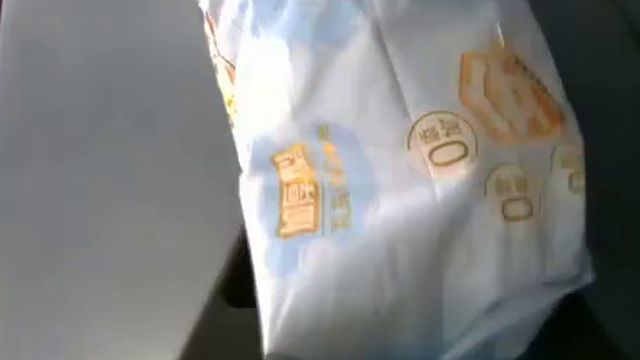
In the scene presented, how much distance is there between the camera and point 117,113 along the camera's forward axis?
20.0 centimetres

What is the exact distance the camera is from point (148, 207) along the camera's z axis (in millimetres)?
184

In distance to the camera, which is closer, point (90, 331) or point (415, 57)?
point (415, 57)

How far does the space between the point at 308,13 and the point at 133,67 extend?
149 mm

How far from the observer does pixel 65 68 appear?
0.210 metres

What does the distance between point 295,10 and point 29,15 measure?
19.7 centimetres

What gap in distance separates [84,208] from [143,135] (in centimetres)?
3.6

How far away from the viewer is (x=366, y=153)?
73 mm

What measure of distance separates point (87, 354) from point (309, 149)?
0.453 feet

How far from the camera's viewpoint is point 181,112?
19.7 cm

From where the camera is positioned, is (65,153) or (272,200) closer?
(272,200)

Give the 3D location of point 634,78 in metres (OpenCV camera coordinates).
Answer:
(0.138, -0.044, 0.201)

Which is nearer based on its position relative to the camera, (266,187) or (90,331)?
(266,187)

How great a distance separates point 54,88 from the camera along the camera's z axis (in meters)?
0.207

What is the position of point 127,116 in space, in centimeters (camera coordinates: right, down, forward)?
(-7.9, -2.6, 19.9)

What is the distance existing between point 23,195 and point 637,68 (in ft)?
0.860

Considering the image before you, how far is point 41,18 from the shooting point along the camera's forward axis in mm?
222

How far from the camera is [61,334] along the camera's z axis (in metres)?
0.171

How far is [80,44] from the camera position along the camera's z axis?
0.214 metres

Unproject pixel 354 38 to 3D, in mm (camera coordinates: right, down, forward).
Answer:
(6, -23, 78)

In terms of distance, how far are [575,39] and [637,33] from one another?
27mm
